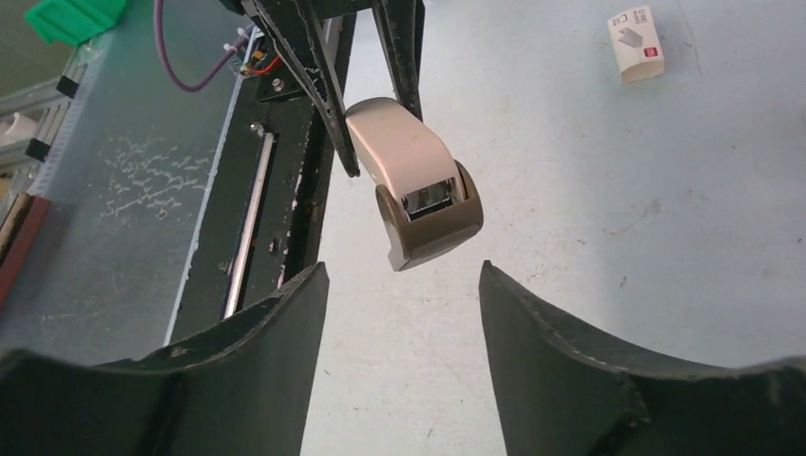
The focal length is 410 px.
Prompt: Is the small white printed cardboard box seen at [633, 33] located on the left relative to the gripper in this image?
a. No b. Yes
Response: a.

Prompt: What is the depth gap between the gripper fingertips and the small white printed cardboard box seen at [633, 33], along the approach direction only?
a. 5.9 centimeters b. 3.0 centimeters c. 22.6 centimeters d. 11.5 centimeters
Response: c.

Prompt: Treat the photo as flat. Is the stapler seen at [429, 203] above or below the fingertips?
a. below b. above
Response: b.

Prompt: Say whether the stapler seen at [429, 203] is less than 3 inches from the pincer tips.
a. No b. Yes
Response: b.

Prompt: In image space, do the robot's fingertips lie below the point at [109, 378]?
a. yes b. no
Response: b.

